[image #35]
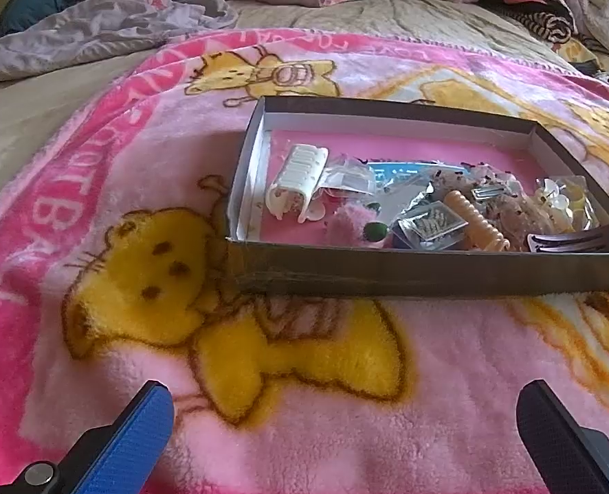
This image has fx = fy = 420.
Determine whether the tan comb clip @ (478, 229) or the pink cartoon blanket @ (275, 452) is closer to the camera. the pink cartoon blanket
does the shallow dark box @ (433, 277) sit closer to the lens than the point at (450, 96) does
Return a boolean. true
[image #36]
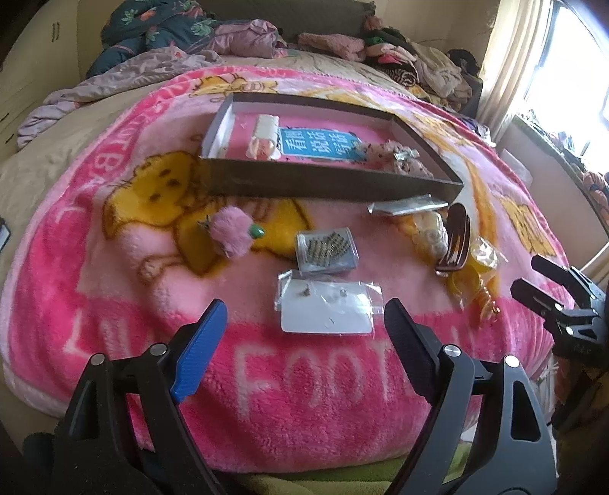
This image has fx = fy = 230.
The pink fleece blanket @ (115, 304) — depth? roughly 130 millimetres
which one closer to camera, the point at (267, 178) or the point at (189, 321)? the point at (189, 321)
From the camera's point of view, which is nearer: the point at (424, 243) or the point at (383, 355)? the point at (383, 355)
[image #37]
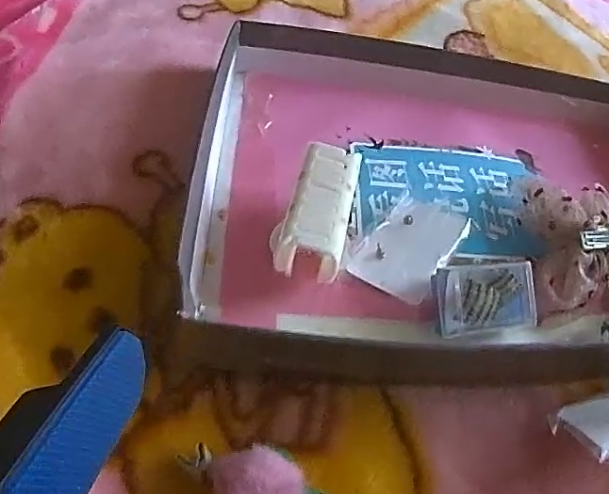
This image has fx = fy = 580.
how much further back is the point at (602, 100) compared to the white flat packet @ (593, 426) roughly 175 millimetres
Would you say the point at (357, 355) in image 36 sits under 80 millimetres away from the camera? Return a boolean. false
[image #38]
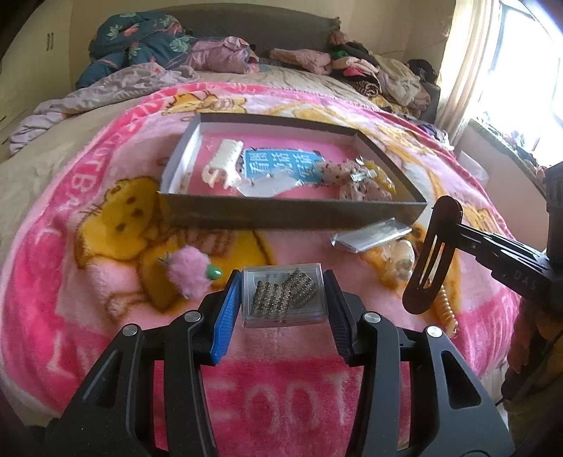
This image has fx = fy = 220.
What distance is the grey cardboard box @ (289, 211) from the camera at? roughly 195 millimetres
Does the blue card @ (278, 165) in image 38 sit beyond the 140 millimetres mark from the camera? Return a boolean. true
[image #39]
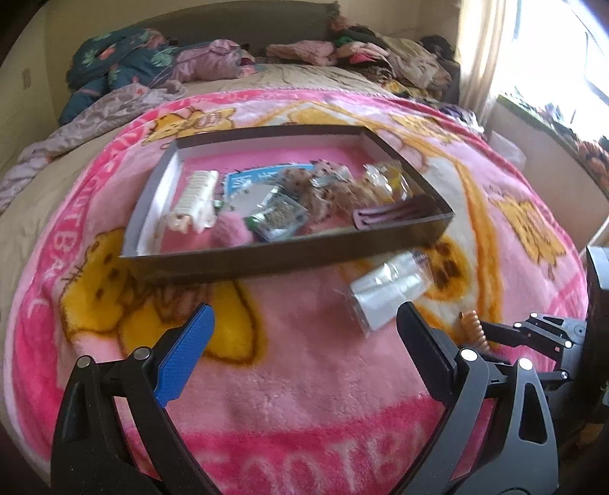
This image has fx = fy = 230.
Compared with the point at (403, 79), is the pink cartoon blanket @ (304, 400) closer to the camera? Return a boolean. true
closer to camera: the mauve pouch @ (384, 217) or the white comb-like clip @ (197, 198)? the white comb-like clip
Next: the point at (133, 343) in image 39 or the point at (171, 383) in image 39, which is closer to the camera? the point at (171, 383) in image 39
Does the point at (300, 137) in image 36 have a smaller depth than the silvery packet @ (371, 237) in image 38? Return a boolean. false
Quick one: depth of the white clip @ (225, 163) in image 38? roughly 205 millimetres
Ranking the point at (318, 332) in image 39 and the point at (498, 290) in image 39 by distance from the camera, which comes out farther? the point at (498, 290) in image 39
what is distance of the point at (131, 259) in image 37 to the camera roughly 264 millimetres
